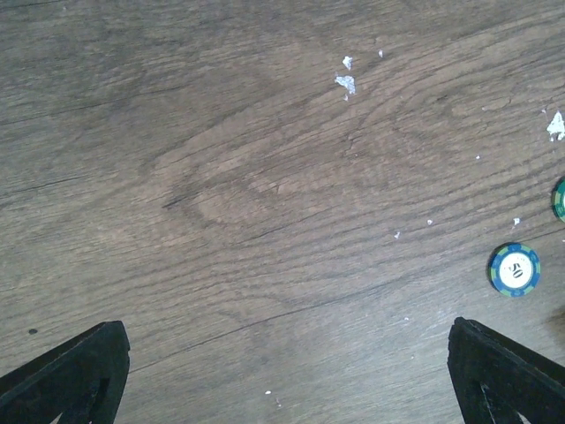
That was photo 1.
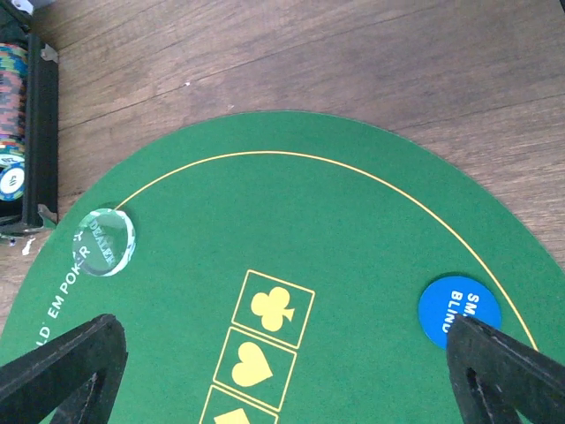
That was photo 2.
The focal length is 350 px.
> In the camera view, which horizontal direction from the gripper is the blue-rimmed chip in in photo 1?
Right.
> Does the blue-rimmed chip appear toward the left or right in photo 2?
Left.
